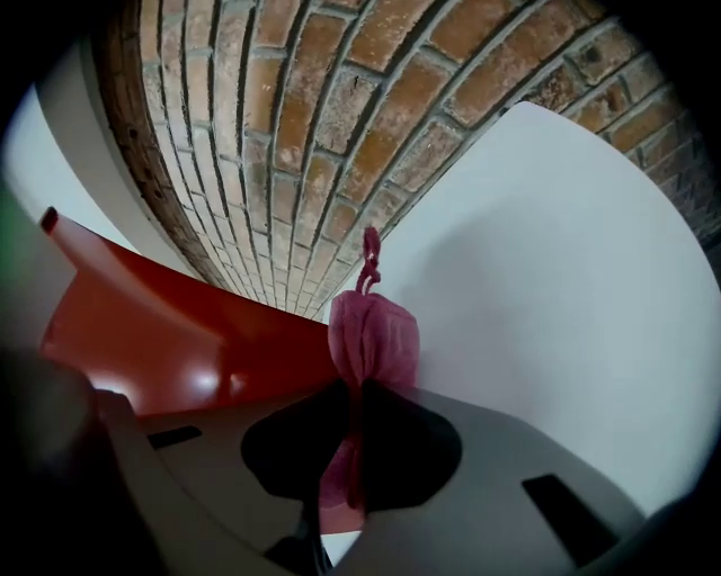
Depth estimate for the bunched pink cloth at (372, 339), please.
The camera is 10.8 cm from the bunched pink cloth at (372, 339).

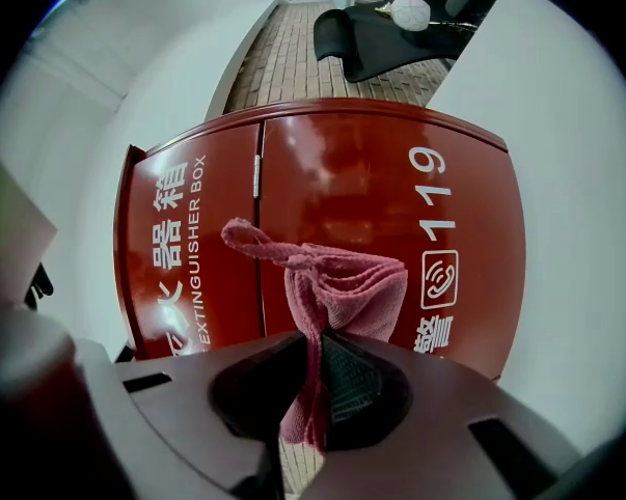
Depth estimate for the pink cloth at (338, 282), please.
The camera is 10.5 cm from the pink cloth at (338, 282).

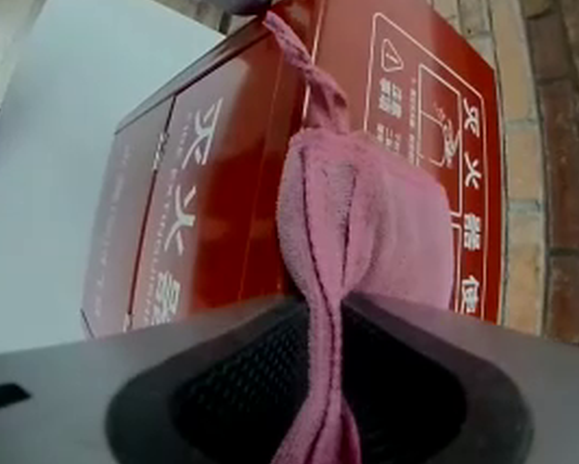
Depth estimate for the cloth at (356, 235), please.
The camera is 11.3 cm from the cloth at (356, 235).

